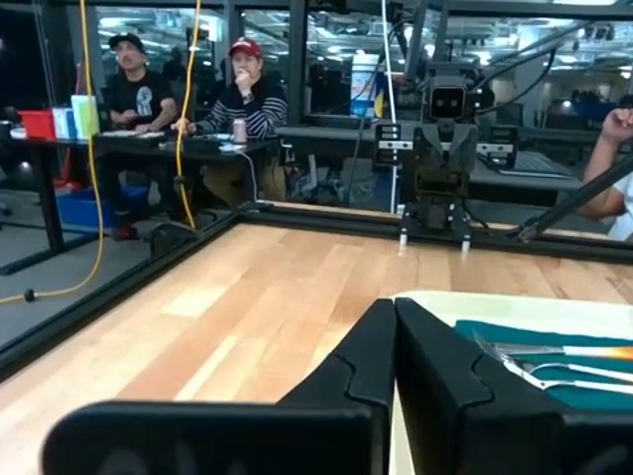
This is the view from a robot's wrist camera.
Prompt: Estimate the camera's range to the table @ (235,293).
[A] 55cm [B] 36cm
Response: [A]

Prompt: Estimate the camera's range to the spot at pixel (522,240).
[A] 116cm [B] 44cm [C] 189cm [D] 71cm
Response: [D]

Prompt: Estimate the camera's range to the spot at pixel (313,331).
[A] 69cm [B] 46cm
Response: [B]

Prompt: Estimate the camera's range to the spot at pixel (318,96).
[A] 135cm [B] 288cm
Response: [A]

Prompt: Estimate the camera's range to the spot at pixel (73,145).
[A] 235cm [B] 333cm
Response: [A]

